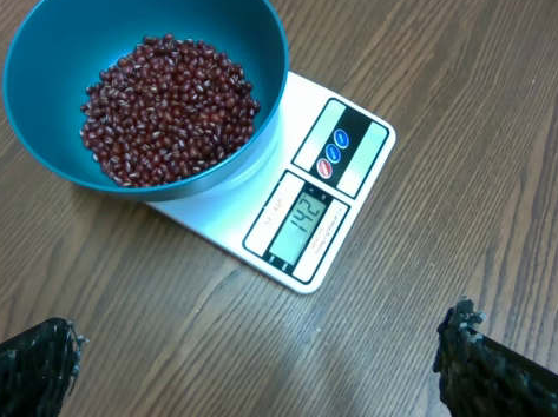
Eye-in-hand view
The display: how wide? Don't use digits.
Answer: Two centimetres
If you measured the display with a tape, what would you get along its longest side? Don't use digits.
Answer: Five centimetres
Give me the depth of the blue bowl. Don't use digits.
Answer: Twenty-six centimetres
Could you estimate how far the white scale is from the camera? Don't use digits.
Answer: Twenty-eight centimetres
